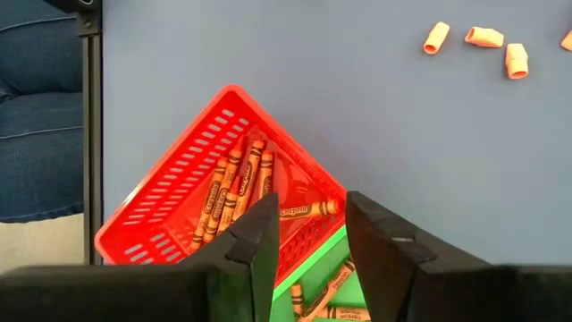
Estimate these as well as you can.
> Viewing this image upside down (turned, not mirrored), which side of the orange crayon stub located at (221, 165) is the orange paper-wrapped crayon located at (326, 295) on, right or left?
Left.
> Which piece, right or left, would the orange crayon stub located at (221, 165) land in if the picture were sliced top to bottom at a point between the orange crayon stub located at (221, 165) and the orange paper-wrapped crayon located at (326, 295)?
Left.
